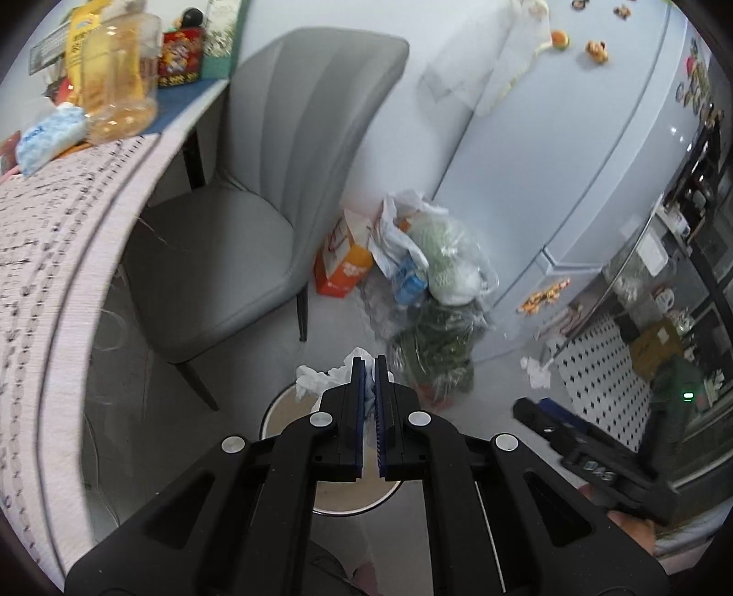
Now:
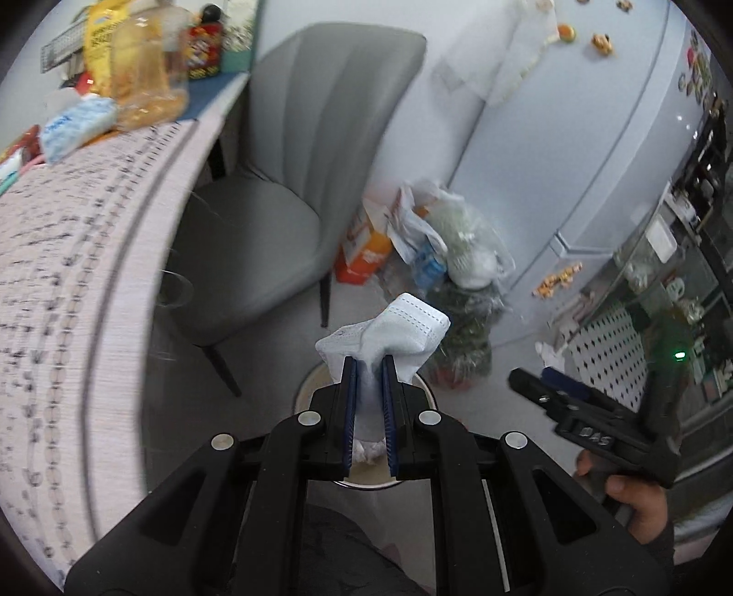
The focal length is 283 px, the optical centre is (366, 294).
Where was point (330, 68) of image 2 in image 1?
[310, 74]
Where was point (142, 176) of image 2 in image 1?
[97, 199]
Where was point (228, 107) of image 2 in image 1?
[198, 116]
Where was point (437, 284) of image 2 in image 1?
[418, 300]
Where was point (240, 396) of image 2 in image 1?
[217, 410]
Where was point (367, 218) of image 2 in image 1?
[347, 230]
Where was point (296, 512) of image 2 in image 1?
on the gripper
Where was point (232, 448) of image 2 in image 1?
on the gripper
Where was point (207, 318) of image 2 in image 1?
[176, 336]
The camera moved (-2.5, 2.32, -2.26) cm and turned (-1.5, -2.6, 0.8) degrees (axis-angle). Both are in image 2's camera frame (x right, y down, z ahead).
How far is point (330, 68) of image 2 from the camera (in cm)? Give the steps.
Same point in image 1: (310, 74)
Lens distortion: too large to triangulate
Depth ~ 47.5 cm
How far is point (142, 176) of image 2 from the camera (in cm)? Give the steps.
Same point in image 1: (97, 199)
Lens distortion: too large to triangulate
Depth ~ 18.5 cm
